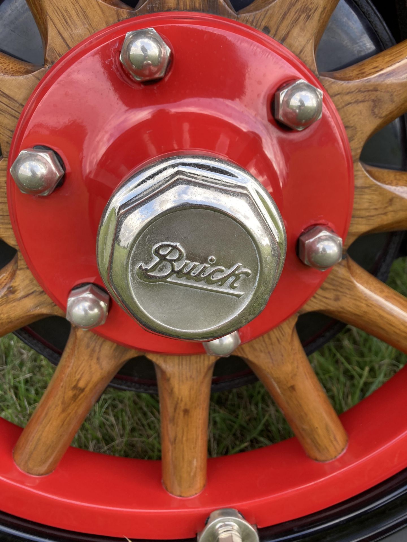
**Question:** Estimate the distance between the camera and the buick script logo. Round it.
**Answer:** Around 0.35 meters.

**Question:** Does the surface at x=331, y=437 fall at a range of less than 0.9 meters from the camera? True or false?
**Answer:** True.

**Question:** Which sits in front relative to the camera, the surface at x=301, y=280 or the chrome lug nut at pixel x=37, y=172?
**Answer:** The chrome lug nut at pixel x=37, y=172.

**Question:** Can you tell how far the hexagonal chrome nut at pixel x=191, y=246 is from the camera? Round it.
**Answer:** Around 0.34 meters.

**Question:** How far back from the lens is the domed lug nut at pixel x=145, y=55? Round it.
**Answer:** Around 0.34 meters.

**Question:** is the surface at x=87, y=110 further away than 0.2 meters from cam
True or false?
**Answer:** True.

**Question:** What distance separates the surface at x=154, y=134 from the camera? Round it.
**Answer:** Around 0.37 meters.

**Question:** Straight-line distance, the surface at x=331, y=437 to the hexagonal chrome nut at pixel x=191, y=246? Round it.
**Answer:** Around 0.18 meters.

